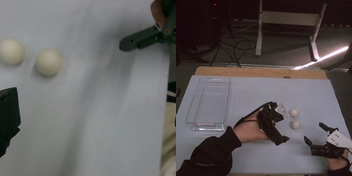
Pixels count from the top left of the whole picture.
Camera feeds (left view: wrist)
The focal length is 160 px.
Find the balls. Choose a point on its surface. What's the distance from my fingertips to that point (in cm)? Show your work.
Where the fingertips would meet: at (96, 98), depth ≈ 11.4 cm
Balls: at (11, 51), depth ≈ 23.3 cm
Forward = object depth − fingertip depth = 23.3 − 11.4 = 11.9 cm
Right of the fingertips ≈ -11.4 cm
Down from the fingertips ≈ -6.1 cm
Total distance = √(forward² + right² + down²) = √(11.9² + (-11.4)² + (-6.1)²) = 17.6 cm
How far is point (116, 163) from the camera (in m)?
0.222
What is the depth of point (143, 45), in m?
0.178
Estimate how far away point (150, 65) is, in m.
0.281
